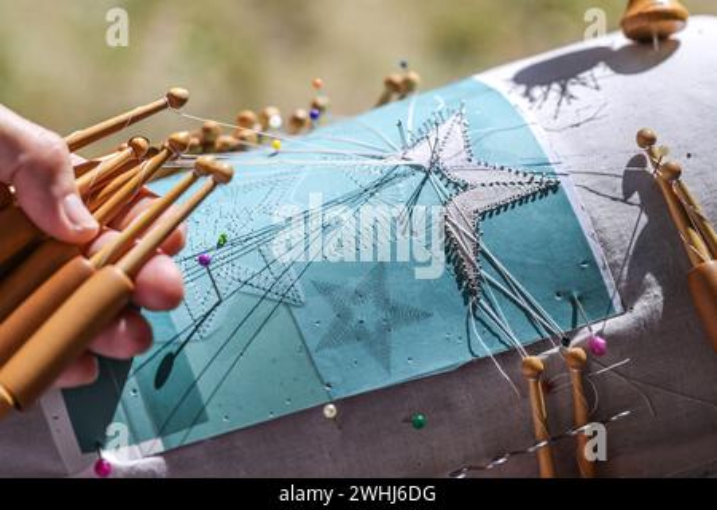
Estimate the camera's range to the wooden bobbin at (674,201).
I'd estimate 50.0cm.
